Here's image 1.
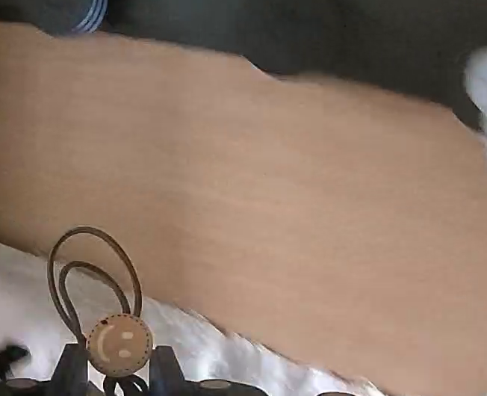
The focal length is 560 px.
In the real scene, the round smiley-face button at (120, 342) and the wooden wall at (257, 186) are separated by 28.6 centimetres, point to point.
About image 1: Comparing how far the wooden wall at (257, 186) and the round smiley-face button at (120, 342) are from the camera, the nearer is the round smiley-face button.
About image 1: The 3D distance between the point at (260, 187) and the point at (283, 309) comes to 9.8 centimetres.
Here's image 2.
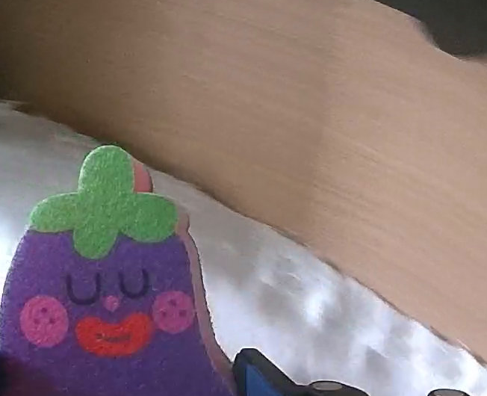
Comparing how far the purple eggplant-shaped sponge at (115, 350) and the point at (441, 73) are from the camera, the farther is the point at (441, 73).
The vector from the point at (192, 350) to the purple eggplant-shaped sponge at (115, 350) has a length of 1.7 centimetres.
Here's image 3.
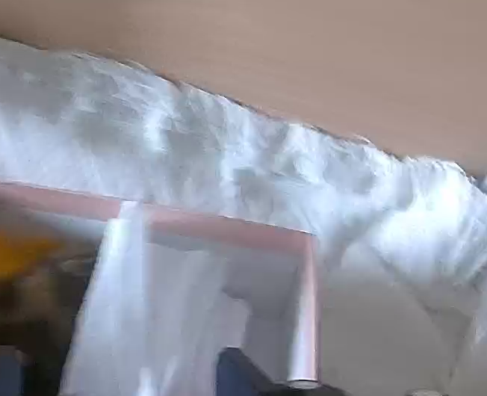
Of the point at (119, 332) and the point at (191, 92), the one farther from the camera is the point at (191, 92).
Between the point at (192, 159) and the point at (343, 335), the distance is 13.4 centimetres.
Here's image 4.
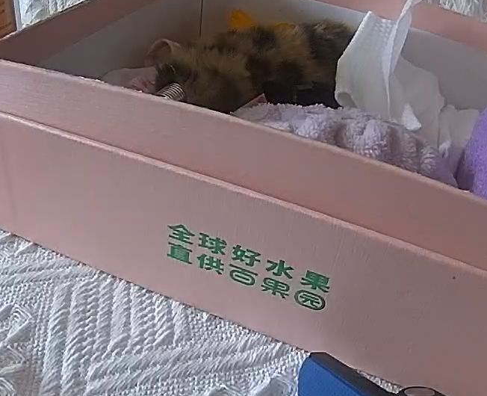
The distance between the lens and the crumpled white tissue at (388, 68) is 25.3 centimetres.
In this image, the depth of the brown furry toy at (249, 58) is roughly 24.7 centimetres.
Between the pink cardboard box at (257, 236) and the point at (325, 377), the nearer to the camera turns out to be the point at (325, 377).
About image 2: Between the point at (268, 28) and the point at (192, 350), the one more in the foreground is the point at (192, 350).
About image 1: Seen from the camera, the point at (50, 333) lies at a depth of 40.1 centimetres.
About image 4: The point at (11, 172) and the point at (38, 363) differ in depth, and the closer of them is the point at (38, 363).
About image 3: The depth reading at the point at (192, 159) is 33.1 centimetres.
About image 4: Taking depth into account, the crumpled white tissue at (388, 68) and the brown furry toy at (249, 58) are 6.6 centimetres apart.
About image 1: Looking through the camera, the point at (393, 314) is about 41.0 centimetres away.
